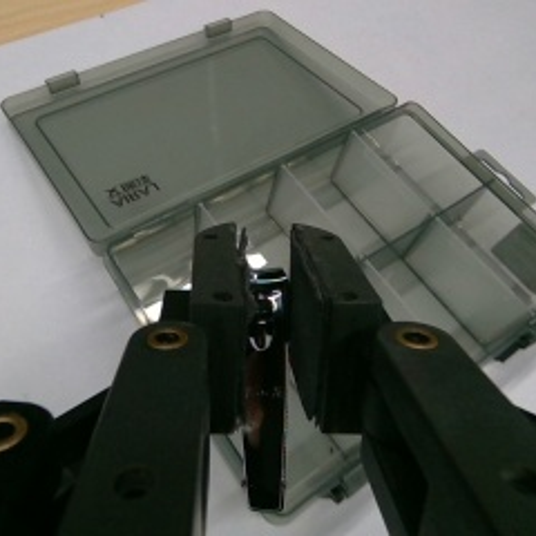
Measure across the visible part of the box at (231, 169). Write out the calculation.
Physical span ≈ 27.1 cm
Edge pixels: (29, 146), (531, 205)
Span in pixels = √((531 − 29)² + (205 − 146)²) = 505 px
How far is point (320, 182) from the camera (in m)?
0.289
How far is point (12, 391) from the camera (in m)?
0.216
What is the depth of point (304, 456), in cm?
21.5
